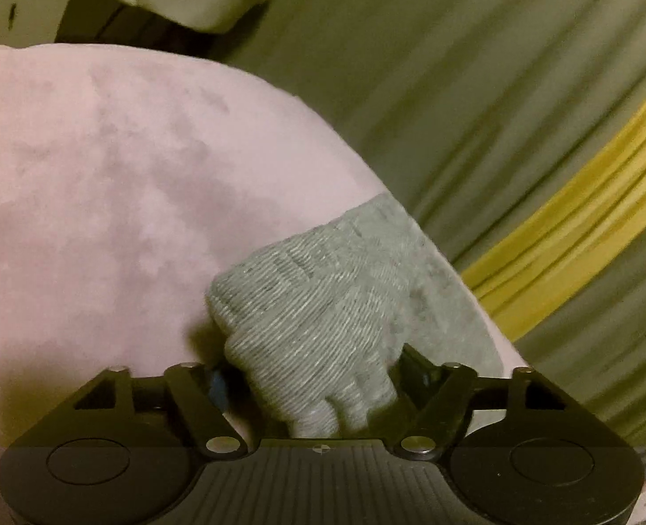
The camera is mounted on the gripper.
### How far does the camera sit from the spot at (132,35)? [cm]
100.8

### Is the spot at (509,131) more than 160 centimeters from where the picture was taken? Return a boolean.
False

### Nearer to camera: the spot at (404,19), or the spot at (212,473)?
spot at (212,473)

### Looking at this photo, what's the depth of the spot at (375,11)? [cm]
87.0

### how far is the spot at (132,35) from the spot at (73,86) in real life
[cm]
137.9

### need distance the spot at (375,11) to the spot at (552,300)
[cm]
117.8

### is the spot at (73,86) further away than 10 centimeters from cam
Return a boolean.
True

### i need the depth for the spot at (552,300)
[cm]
96.3

